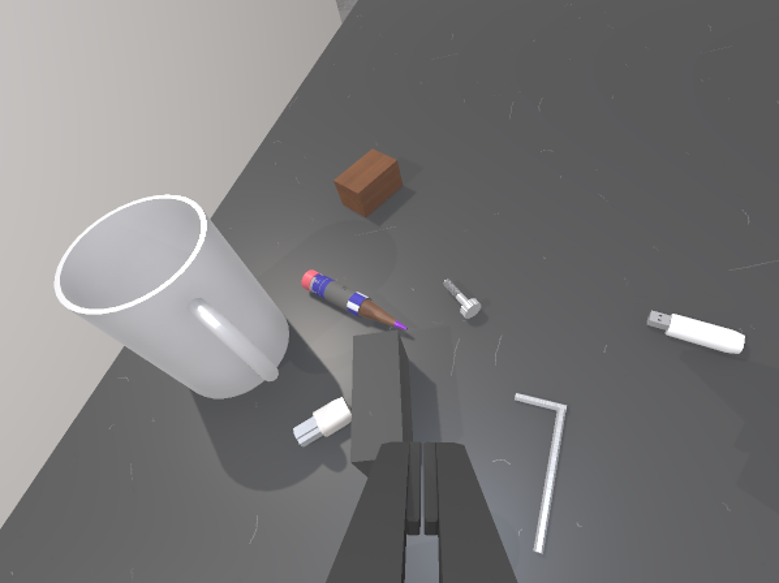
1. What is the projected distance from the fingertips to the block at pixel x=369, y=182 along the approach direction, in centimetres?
29.7 centimetres
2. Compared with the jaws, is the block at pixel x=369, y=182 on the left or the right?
Left
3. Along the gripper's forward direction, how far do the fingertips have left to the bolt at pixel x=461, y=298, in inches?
8.2 inches
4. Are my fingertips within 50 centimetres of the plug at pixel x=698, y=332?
Yes
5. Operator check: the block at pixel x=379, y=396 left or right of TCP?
Left
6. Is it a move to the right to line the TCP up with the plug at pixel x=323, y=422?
No
